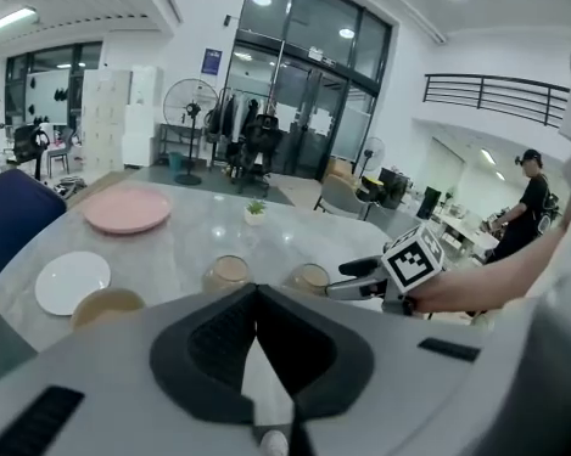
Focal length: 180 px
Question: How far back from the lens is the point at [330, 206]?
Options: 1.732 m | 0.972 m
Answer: 1.732 m

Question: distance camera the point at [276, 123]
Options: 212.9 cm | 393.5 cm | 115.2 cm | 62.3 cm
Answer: 212.9 cm

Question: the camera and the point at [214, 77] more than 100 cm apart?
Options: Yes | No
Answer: Yes

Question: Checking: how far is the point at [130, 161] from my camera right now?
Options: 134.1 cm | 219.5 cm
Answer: 219.5 cm

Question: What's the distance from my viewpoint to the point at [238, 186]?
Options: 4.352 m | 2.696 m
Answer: 2.696 m

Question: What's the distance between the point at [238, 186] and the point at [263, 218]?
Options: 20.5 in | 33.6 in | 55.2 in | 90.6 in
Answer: 90.6 in

